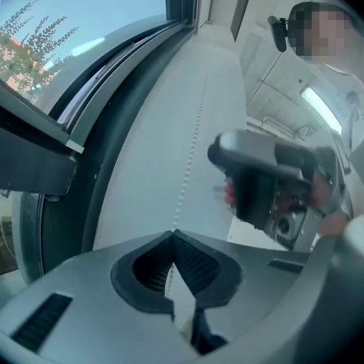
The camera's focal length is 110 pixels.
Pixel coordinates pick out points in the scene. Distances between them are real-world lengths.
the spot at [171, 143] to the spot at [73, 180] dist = 0.184 metres
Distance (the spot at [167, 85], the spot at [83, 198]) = 0.302 metres
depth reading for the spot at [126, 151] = 0.179 metres
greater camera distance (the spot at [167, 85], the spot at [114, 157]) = the spot at [167, 85]
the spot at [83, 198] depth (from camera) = 0.130 metres
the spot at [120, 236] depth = 0.161 metres
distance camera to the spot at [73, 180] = 0.129 metres
